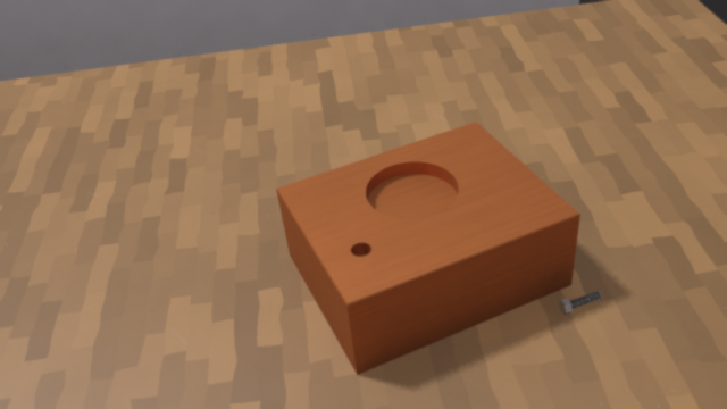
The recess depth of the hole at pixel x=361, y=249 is 7 mm.
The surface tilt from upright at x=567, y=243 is 0 deg.
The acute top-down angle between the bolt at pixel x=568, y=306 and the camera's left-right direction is 19 deg.
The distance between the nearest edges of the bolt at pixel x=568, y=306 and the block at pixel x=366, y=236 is 8 mm.
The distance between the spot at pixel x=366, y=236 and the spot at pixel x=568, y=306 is 95 mm.
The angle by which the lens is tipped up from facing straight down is 51 deg.
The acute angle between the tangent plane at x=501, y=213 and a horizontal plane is 0 deg.
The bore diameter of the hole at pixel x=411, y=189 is 43 mm.
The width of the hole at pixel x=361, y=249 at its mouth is 9 mm.
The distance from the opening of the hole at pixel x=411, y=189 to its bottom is 7 mm.
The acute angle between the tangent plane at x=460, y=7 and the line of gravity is 0 deg.
